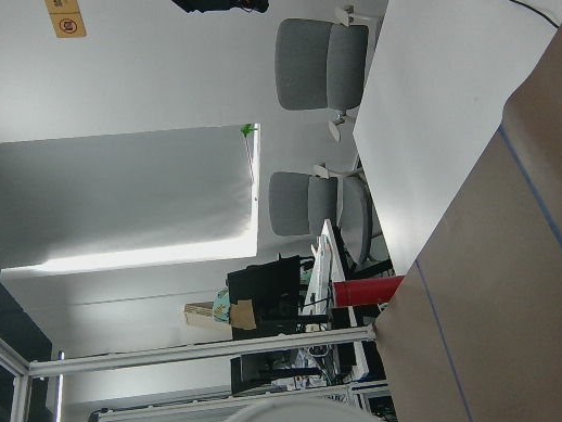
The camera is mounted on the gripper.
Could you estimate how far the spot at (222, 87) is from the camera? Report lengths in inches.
120.8

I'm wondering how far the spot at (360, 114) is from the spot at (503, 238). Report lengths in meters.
0.983

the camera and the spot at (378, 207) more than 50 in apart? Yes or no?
Yes

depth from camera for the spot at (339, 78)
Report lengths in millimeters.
2379

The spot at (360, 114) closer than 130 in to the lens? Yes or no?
Yes

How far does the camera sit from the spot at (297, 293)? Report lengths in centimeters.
224.5

